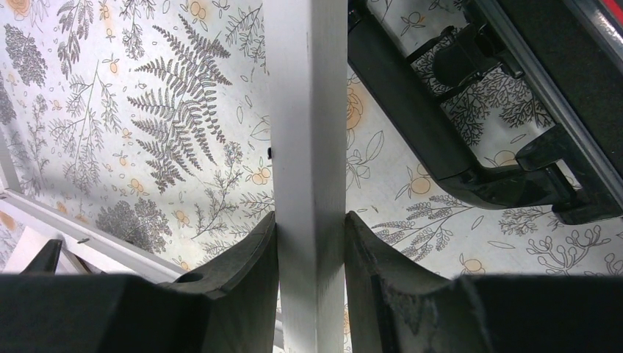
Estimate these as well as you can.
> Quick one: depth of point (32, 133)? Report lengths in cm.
Around 36.0 cm.
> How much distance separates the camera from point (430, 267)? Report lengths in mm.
Around 209 mm.
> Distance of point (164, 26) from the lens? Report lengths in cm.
Around 23.0 cm.
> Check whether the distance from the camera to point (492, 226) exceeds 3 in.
Yes.
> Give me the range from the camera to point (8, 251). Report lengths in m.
Around 0.520 m.
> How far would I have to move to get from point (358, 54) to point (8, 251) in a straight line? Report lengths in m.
Around 0.665 m.
